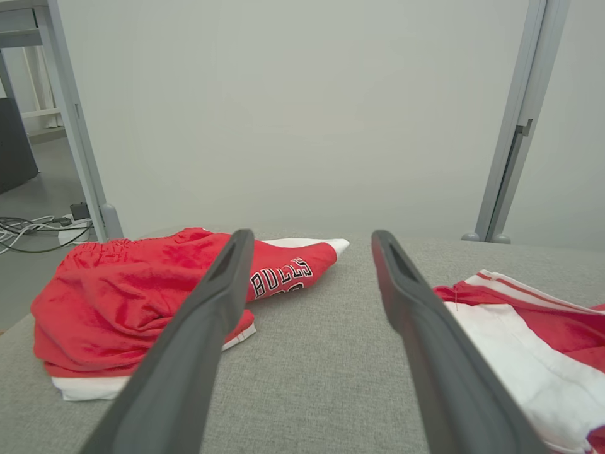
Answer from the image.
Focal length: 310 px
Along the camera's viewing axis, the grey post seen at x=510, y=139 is sixty centimetres out.
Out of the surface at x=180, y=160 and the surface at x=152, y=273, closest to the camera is the surface at x=152, y=273.
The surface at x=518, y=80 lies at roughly fifty-five centimetres from the camera.
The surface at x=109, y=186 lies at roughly eighty-six centimetres from the camera.
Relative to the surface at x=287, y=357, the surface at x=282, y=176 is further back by forty-nine centimetres.
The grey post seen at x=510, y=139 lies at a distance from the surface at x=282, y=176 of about fifty centimetres.
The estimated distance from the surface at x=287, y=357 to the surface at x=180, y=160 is sixty-six centimetres.
